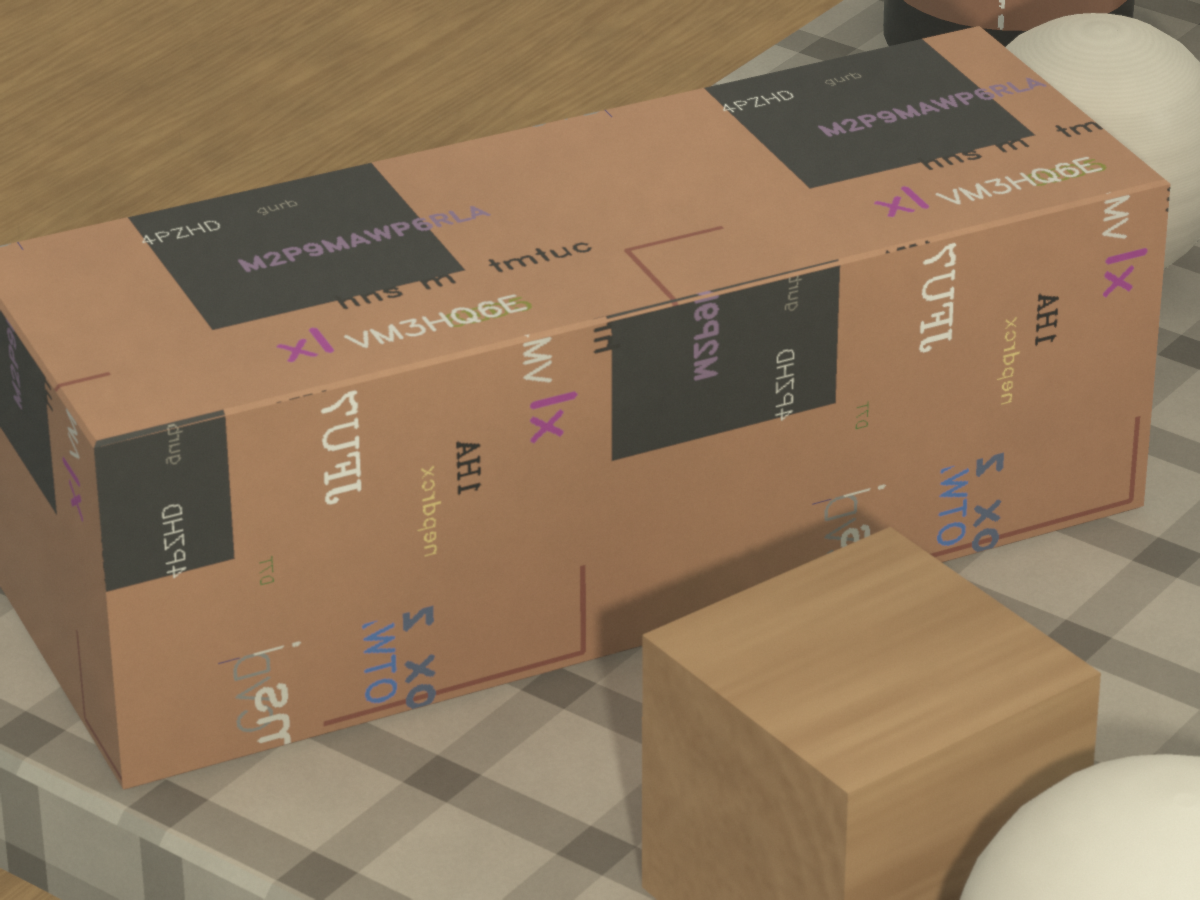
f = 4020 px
Question: Between the surface at (295, 163) and the surface at (34, 511), which is further from where the shot was taken?
Answer: surface at (295, 163)

Question: Estimate how far from the lens the box at (562, 390) is. Answer in inches.
Answer: 27.4

Question: How far is the box at (562, 390) to the cube at (850, 732), in inches?
Answer: 3.9

